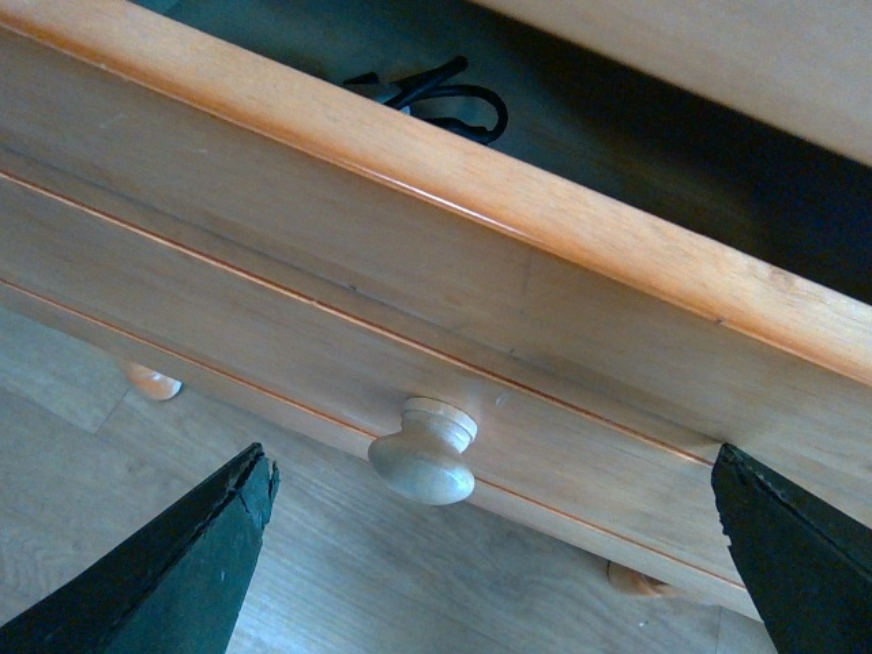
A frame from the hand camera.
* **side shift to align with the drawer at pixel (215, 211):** Left: 4.1 cm.
